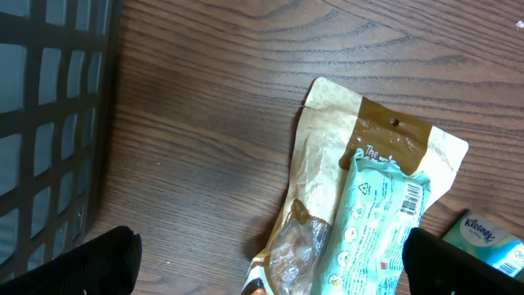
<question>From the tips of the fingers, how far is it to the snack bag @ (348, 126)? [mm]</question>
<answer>147</answer>
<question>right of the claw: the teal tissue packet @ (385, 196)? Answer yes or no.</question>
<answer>yes</answer>
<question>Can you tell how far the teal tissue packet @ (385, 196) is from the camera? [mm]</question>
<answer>205</answer>
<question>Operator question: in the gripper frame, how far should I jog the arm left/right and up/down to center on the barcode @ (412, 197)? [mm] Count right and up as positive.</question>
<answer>121, -58</answer>
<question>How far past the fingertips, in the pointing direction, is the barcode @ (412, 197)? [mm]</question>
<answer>103</answer>
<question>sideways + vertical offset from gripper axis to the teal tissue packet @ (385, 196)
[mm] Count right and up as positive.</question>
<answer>95, -51</answer>
